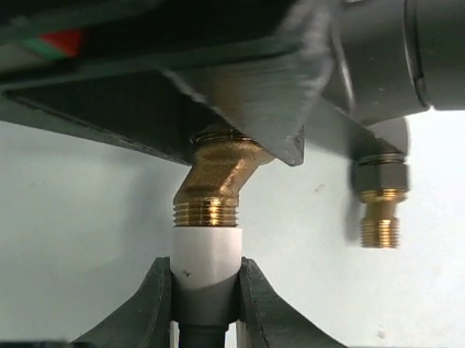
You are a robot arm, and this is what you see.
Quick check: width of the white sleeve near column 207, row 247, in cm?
1.8 cm, roughly.
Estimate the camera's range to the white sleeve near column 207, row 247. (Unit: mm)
Estimated at 120 mm.
